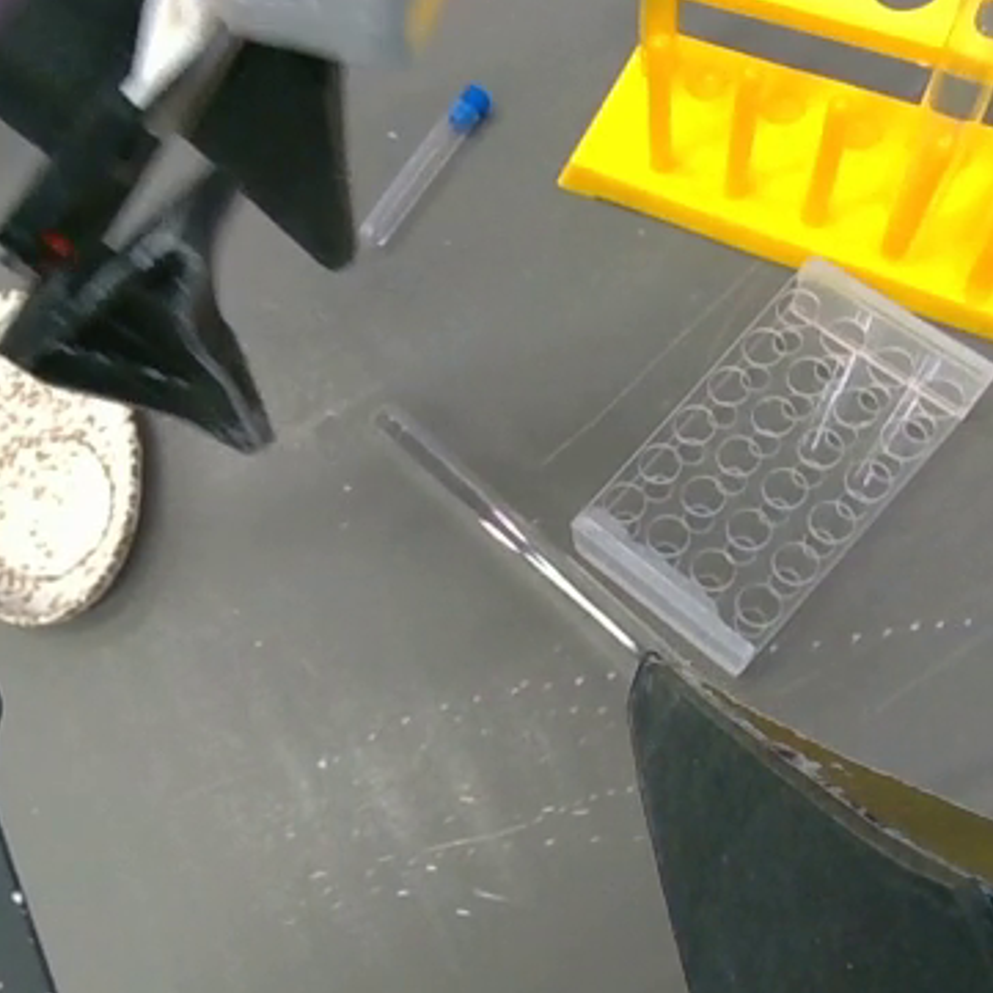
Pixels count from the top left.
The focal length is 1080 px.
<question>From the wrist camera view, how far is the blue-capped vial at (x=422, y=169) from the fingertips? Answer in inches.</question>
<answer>15 inches</answer>
